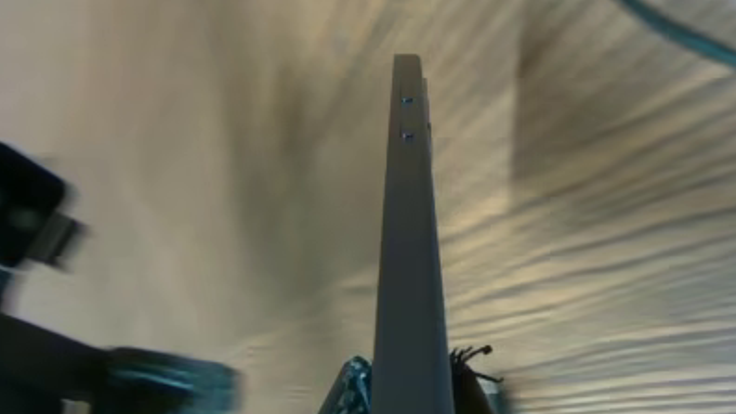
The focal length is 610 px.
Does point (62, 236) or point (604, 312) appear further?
point (62, 236)

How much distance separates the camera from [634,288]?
206 millimetres

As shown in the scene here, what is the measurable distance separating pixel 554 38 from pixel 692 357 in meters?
0.12

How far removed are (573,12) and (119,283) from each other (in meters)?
0.78

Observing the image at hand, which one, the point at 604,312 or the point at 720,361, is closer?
the point at 720,361

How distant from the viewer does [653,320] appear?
0.20 meters

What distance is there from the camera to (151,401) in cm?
24.2

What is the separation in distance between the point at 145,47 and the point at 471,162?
34.7 cm

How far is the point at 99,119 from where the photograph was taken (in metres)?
0.66

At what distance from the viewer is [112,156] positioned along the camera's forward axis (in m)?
0.67

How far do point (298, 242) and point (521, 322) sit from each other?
0.18 m

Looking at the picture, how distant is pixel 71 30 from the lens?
0.64 m

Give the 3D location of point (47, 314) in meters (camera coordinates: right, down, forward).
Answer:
(-0.461, 0.155, 0.930)

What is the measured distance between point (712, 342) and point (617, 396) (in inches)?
2.03

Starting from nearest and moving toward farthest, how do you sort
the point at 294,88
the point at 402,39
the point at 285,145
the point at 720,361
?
the point at 720,361 < the point at 402,39 < the point at 294,88 < the point at 285,145

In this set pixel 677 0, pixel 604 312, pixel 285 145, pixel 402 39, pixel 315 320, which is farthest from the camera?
pixel 315 320

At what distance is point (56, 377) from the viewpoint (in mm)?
247

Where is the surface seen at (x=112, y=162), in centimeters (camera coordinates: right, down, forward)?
(-27.2, -4.9, 67.4)

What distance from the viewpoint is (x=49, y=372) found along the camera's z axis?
245mm

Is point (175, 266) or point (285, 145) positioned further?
point (175, 266)

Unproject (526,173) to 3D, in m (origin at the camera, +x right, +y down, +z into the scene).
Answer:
(0.061, -0.013, 0.227)

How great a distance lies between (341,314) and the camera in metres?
0.38

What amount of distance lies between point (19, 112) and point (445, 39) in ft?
2.34
